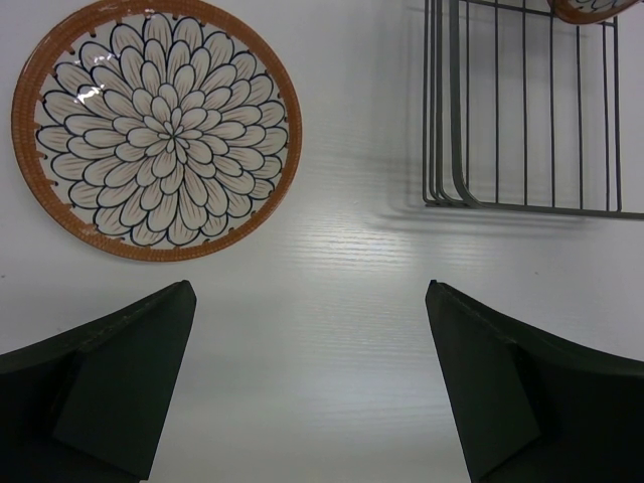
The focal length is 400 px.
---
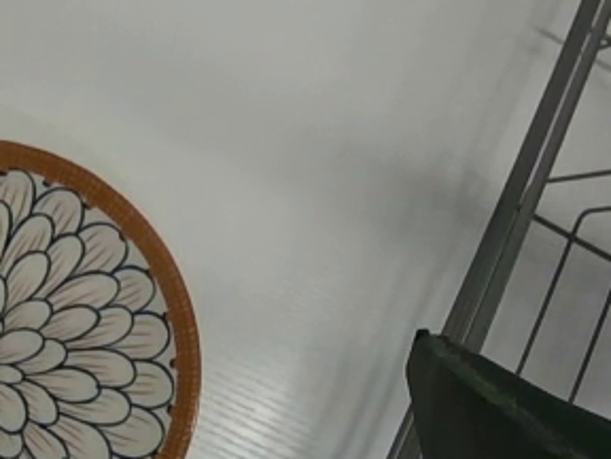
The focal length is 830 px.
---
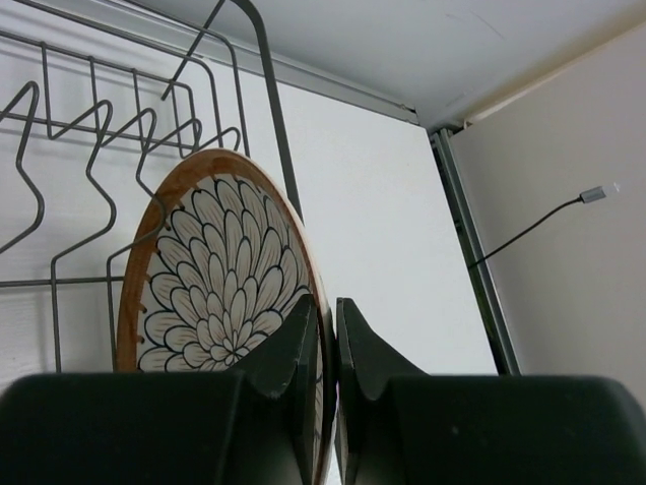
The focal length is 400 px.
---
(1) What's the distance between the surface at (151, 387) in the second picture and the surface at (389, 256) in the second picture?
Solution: 13.8 cm
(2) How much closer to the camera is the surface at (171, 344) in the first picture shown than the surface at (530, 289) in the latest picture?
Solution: 63.4 cm
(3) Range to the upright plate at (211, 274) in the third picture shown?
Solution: 20.9 cm
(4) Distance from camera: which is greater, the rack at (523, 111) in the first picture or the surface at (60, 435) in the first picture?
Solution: The rack at (523, 111) in the first picture
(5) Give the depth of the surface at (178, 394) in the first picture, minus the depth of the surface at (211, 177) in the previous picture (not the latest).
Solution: -9.5 cm
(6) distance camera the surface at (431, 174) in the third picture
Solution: 64.9 cm
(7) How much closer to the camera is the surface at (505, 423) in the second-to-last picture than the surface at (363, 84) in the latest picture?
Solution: 53.4 cm
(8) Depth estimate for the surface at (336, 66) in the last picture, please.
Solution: 58.0 cm
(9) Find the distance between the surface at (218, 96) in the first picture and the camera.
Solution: 32.9 cm
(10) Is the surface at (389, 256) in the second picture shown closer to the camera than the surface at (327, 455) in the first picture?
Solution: No
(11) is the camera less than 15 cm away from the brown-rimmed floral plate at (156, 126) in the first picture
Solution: No
